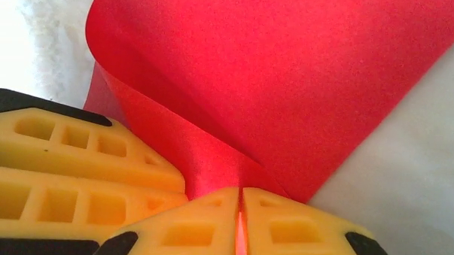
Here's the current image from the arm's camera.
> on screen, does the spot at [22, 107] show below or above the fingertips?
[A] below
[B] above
[B] above
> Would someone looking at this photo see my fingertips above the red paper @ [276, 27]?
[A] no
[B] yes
[A] no
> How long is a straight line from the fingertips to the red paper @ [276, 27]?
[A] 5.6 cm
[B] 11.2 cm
[A] 5.6 cm
